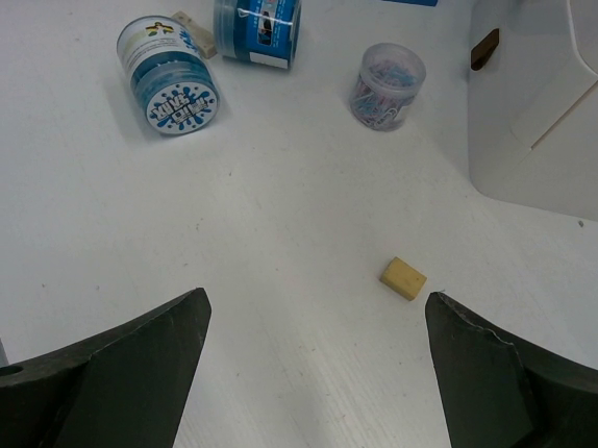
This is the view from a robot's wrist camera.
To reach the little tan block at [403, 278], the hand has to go right.
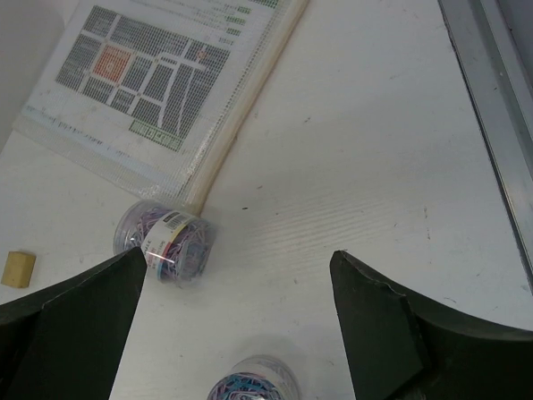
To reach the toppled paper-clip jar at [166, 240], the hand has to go left.
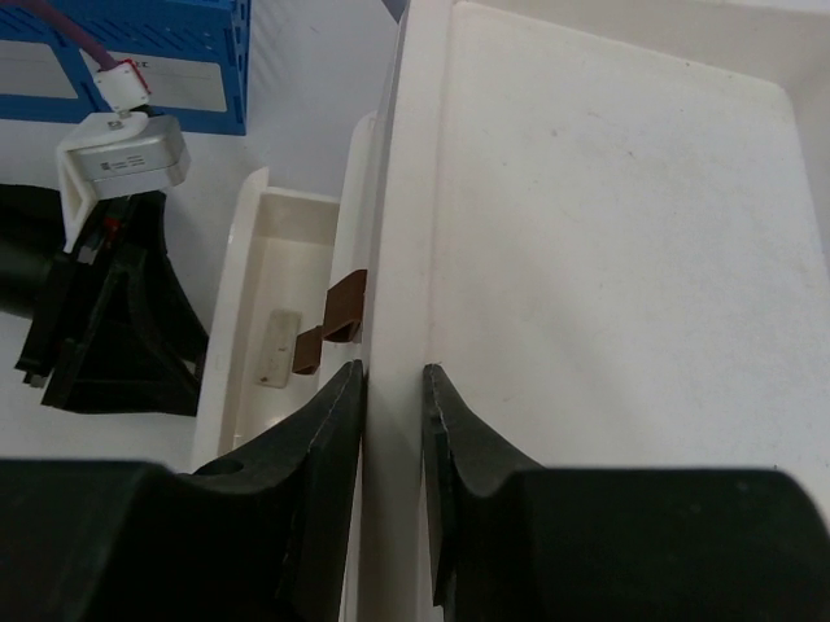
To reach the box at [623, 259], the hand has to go right.
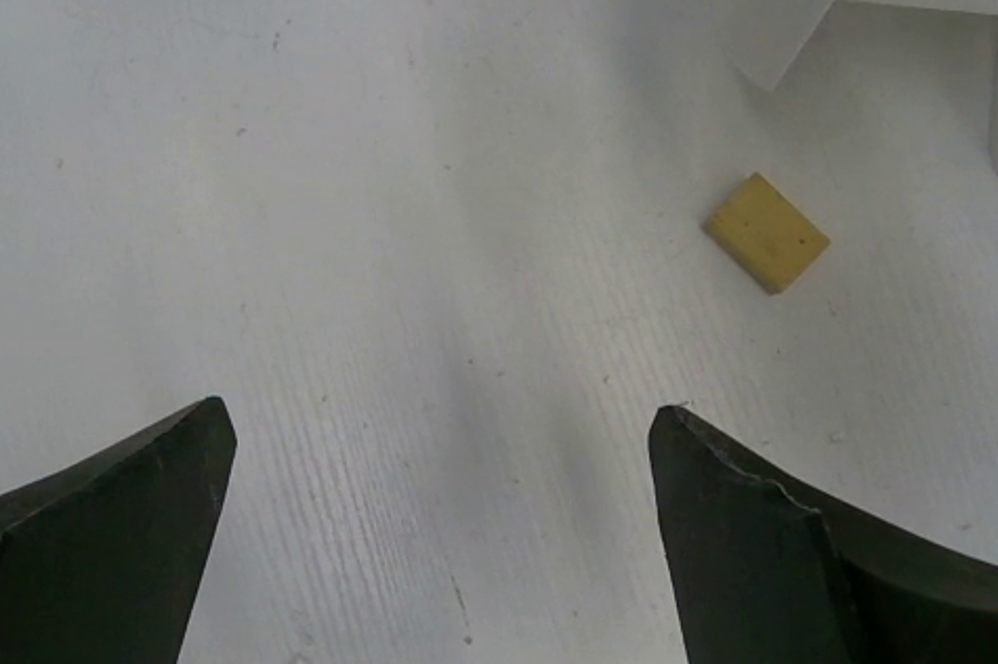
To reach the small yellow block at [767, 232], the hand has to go right.
